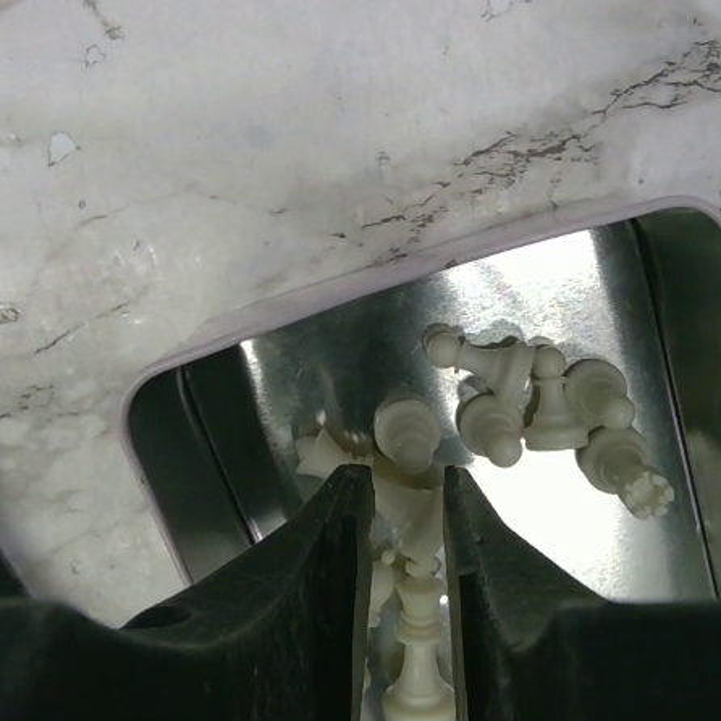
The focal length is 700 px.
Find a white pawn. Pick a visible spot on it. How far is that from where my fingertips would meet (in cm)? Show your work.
Where the fingertips would meet: pixel (406, 481), depth: about 14.9 cm
White pawn: pixel (556, 432), depth: about 16.6 cm
Forward = object depth - fingertip depth = 16.6 - 14.9 = 1.7 cm
Right of the fingertips: about 3.5 cm
Down from the fingertips: about -0.9 cm
Straight-line distance = sqrt(forward^2 + right^2 + down^2) = sqrt(1.7^2 + 3.5^2 + (-0.9)^2) = 4.0 cm
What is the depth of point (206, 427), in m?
0.17
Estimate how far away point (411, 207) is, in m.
0.17
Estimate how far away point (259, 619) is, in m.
0.07
